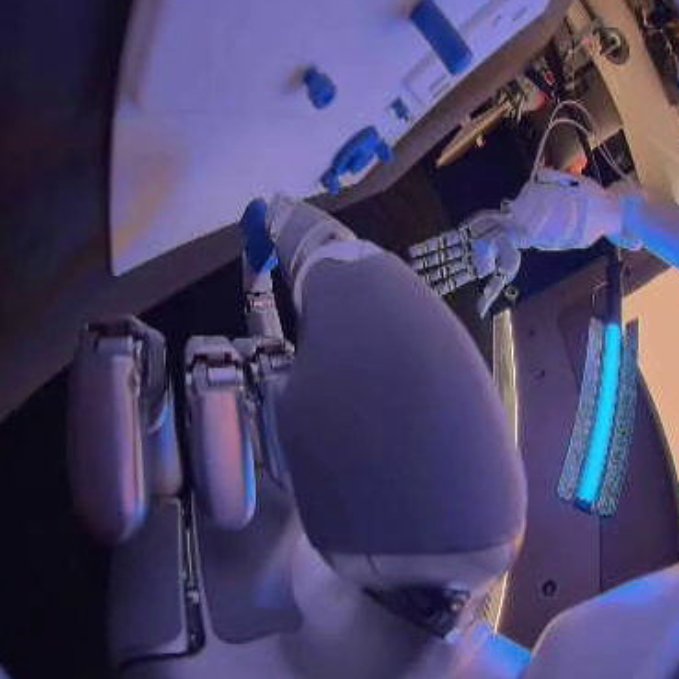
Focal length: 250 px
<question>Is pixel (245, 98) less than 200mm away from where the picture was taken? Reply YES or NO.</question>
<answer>YES</answer>
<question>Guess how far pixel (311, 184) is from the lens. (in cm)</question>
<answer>It's roughly 27.2cm from the lens.</answer>
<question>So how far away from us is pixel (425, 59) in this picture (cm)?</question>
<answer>Roughly 15.5cm.</answer>
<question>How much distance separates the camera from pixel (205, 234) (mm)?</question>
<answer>That's 185mm.</answer>
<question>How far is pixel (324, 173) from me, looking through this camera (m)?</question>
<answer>It's roughly 0.260m from the lens.</answer>
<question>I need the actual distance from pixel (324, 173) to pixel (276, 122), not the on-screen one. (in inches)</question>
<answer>approx 5.7in</answer>
